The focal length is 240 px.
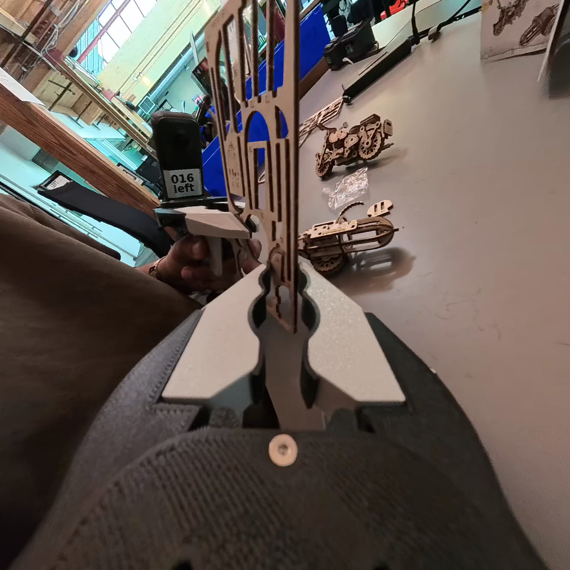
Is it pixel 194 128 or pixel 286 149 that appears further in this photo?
pixel 194 128

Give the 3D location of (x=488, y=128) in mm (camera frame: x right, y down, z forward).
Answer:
(202, -155, 237)

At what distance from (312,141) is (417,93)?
0.212m

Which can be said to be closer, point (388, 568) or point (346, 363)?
point (388, 568)

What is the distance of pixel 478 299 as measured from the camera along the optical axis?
0.534 feet

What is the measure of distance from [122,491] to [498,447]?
0.165 meters

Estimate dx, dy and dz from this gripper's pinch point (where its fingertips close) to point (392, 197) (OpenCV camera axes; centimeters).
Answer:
(12.1, -8.3, 11.6)

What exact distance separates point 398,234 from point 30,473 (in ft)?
1.092

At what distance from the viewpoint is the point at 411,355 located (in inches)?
2.99

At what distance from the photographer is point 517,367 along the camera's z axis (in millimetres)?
133

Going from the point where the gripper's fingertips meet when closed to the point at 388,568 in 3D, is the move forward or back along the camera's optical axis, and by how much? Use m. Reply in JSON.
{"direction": "back", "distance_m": 0.116}

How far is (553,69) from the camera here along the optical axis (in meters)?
0.227

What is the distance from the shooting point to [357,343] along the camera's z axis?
0.080m

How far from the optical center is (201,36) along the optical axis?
4953mm

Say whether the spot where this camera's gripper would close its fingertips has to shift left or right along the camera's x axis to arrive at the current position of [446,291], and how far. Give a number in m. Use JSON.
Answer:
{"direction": "right", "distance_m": 0.120}

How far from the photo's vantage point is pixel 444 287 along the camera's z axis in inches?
7.11

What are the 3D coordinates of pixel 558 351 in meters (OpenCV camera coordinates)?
(0.145, 0.035, 0.127)

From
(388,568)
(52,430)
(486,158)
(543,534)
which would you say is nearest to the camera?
(388,568)

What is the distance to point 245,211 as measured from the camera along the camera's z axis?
16.5 cm

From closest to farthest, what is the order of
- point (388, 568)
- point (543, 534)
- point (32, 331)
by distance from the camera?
1. point (388, 568)
2. point (543, 534)
3. point (32, 331)

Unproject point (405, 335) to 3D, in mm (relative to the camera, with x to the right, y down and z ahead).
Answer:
(90, 38, 179)

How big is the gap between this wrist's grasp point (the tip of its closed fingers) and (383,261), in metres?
0.122

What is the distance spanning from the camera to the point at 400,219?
24.4cm

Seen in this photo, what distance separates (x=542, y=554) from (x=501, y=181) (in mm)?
233

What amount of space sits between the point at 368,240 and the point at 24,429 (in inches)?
11.41

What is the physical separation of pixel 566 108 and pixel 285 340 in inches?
12.35

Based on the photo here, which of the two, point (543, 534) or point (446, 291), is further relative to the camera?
point (446, 291)
